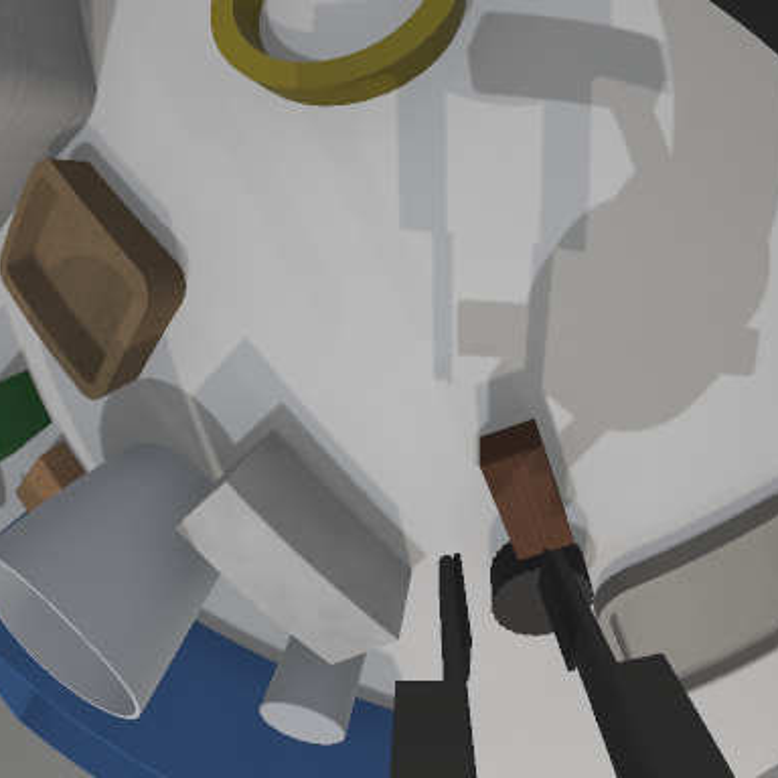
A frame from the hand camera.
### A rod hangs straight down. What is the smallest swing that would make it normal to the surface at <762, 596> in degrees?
0°

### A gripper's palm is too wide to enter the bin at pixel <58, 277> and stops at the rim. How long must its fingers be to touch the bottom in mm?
19 mm

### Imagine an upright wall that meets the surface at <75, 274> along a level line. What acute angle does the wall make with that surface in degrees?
90°

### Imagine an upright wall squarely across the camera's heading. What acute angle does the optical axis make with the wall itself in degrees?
22°

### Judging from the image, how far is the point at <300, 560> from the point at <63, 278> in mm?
186 mm

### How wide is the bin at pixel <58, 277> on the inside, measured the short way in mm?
59 mm

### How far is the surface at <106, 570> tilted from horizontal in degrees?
89°

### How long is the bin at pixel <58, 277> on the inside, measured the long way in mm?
92 mm

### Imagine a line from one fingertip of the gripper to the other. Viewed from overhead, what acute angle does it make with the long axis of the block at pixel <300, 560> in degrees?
51°

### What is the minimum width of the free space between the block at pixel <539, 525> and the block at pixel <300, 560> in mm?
58 mm

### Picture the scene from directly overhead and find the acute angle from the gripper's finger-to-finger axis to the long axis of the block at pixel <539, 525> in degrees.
68°

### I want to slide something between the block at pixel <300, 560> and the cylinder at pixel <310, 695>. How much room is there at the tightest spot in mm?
15 mm

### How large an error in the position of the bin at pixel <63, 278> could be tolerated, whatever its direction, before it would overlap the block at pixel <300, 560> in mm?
67 mm

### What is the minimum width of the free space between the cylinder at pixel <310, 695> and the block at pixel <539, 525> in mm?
113 mm

